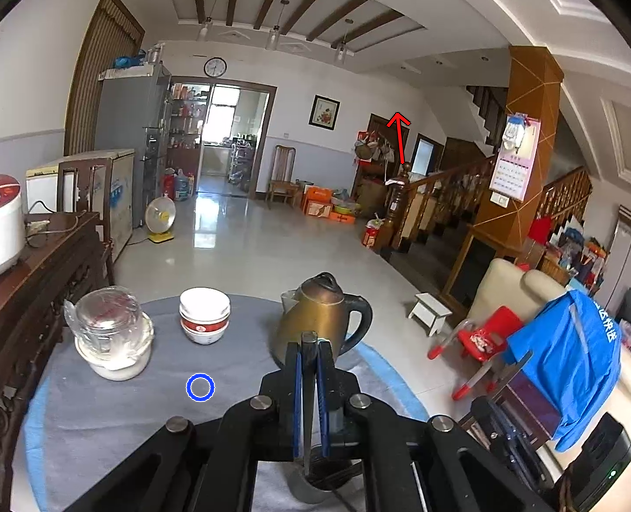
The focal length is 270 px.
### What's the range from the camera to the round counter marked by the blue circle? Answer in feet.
1.5

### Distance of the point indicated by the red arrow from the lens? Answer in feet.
15.2

